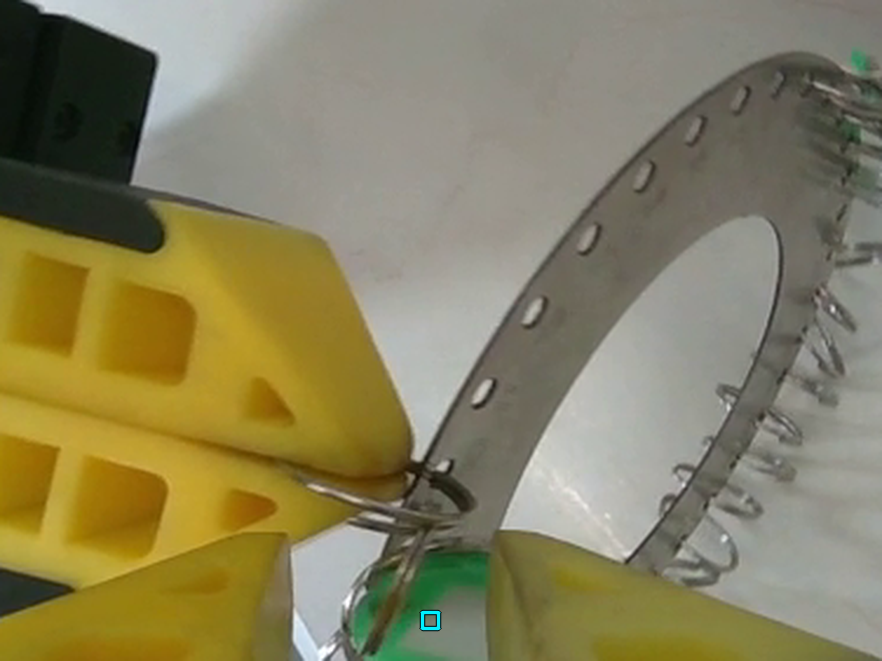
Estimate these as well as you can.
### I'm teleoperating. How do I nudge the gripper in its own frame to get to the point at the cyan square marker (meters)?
From the current fingertip position, the point at the cyan square marker is reached by moving 0.005 metres to the right, 0.015 metres down and 0.008 metres forward.

